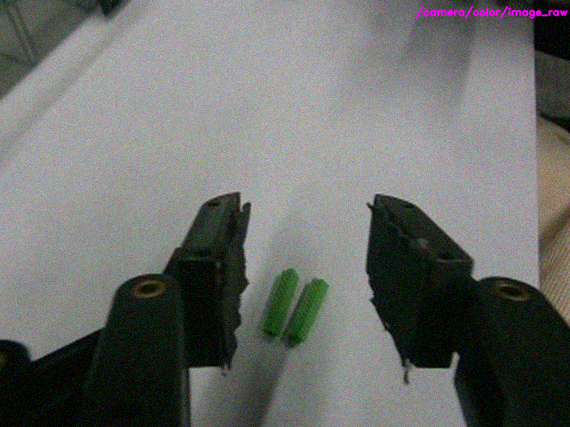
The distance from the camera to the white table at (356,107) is 8.0 in.
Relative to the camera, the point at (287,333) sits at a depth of 5.4 in.
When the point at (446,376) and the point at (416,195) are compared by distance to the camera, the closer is the point at (446,376).
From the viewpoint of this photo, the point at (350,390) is 5.3 in away.
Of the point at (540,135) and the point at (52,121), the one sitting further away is the point at (540,135).
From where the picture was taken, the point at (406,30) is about 9.6 in away.
